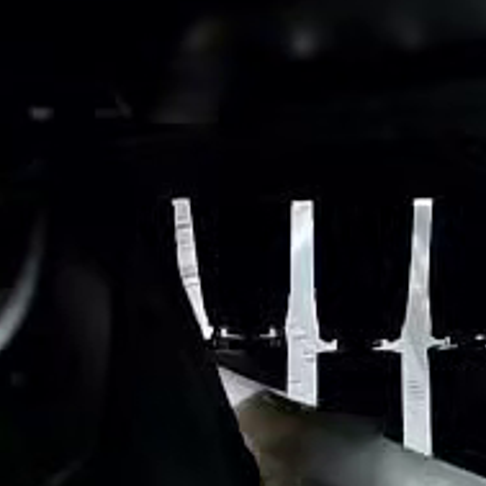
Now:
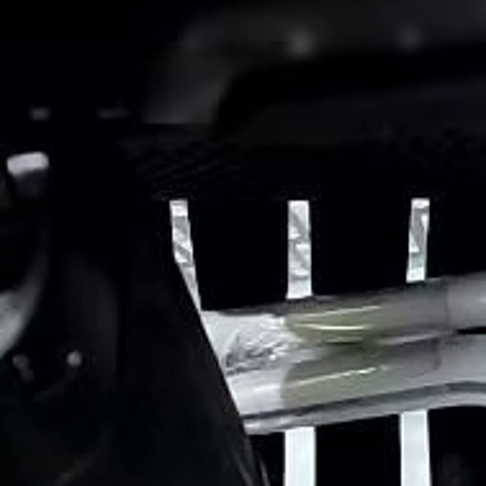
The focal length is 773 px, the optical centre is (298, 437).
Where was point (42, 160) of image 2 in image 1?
on the gripper
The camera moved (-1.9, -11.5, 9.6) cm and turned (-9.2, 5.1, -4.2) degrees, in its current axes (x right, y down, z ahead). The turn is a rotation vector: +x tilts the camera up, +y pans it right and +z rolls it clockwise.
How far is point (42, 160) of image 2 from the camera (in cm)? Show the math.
Match in image 1: it moves with the camera, so can't triangulate
Depth ≈ 5.4 cm
